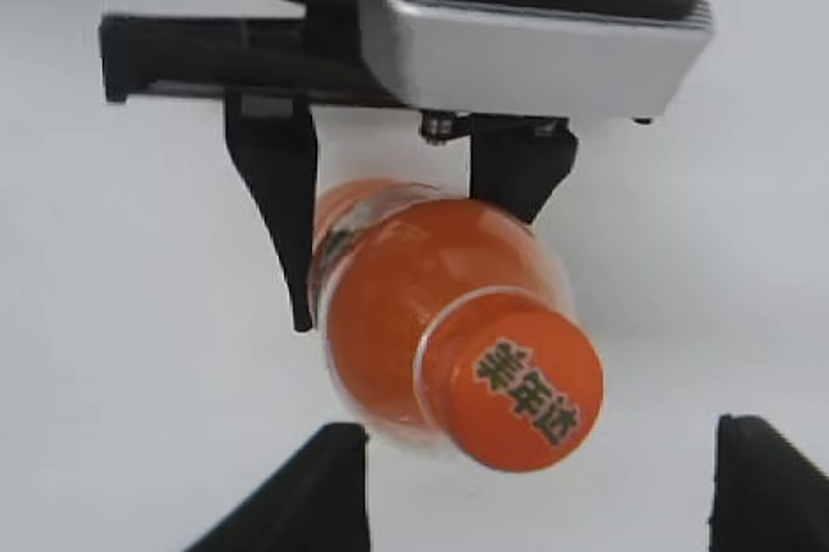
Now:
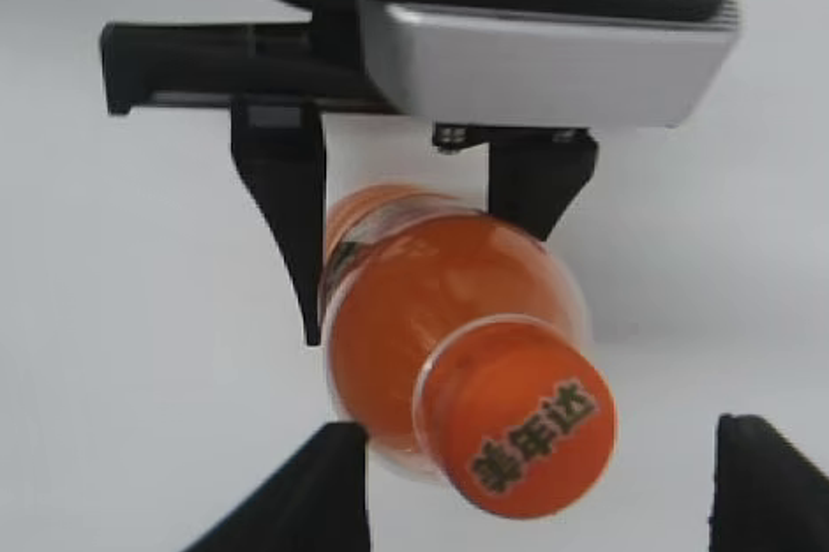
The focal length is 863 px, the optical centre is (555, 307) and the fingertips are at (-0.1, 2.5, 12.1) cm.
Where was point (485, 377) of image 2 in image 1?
[479, 342]
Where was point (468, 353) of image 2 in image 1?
[462, 322]
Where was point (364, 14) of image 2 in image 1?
[363, 7]
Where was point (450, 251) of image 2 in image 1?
[441, 233]
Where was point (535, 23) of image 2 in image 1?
[524, 18]
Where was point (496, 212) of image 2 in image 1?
[482, 198]
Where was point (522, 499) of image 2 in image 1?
[516, 453]
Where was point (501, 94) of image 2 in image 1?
[492, 83]
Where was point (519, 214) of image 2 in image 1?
[504, 200]
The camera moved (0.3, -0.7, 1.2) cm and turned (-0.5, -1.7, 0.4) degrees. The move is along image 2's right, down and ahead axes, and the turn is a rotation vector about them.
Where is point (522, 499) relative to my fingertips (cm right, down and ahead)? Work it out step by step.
Match in image 1: (516, 453)
Lens distortion: small
Without the rotation = (516, 453) rotated by (0.5, 1.7, -0.4) degrees = (543, 445)
Disparity in y = 445 − 499 = -54 px
Pixels from centre = 445 − 307 = 138 px
Depth = (focal length × move down − pixels from centre × move ahead) ÷ disparity = (863 × (-0.7) − 138 × 1.2) ÷ (-54) = (-604.1 − 165.6) ÷ (-54) = -769.7 ÷ (-54) = 14.3 cm
Right of the camera = (x − centre x) × depth ÷ focal length = (522 − 555) × 14.3 ÷ 863 = -0.5 cm
Down from the camera = (y − centre y) × depth ÷ focal length = (499 − 307) × 14.3 ÷ 863 = 3.2 cm
From the fingertips = (right, down, depth) − fingertips = (-0.5, 3.2, 14.3) − (-0.1, 2.5, 12.1) = (-0.4, 0.7, 2.2) cm
Would the fingertips close on that exact spot? no
